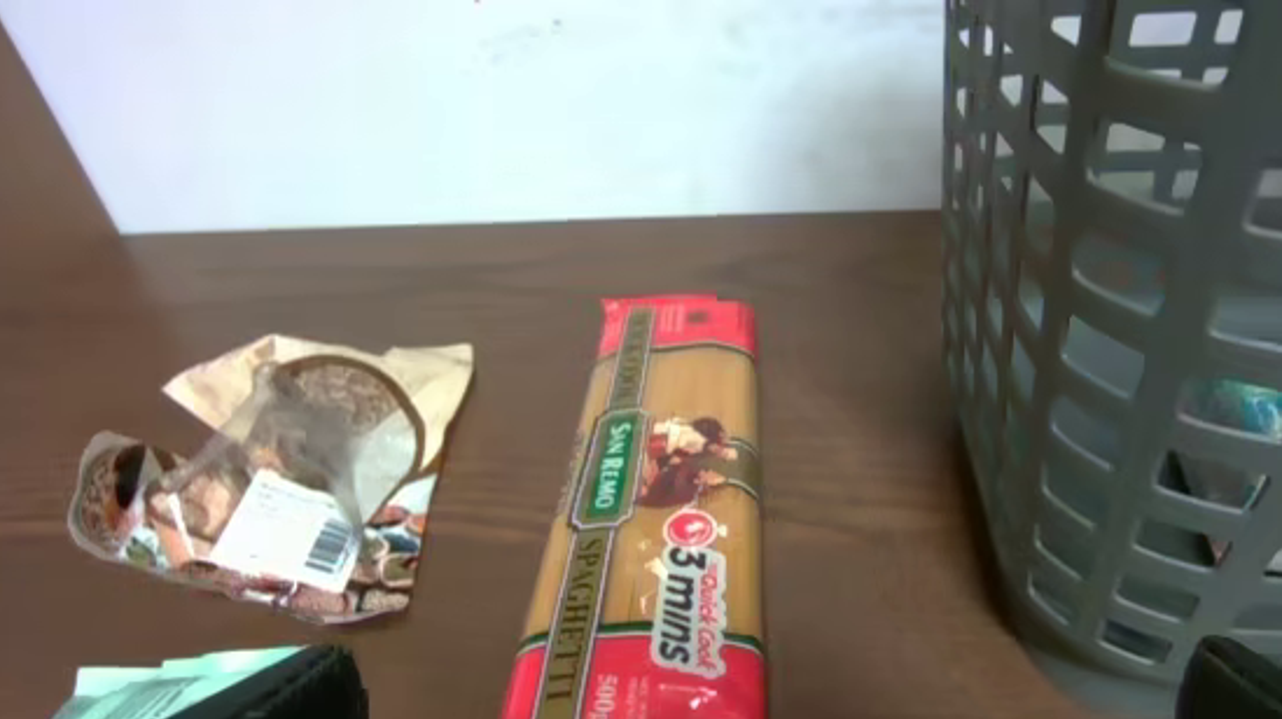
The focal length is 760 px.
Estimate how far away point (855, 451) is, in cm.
37.5
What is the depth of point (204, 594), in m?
0.320
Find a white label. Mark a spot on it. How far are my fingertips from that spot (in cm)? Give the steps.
Where the fingertips would meet: at (715, 690), depth ≈ 9.5 cm
White label: at (288, 538), depth ≈ 30.6 cm
Forward = object depth - fingertip depth = 30.6 - 9.5 = 21.1 cm
Right of the fingertips ≈ -17.6 cm
Down from the fingertips ≈ 1.3 cm
Distance = √(forward² + right² + down²) = √(21.1² + (-17.6)² + 1.3²) = 27.5 cm
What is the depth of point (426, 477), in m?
0.366
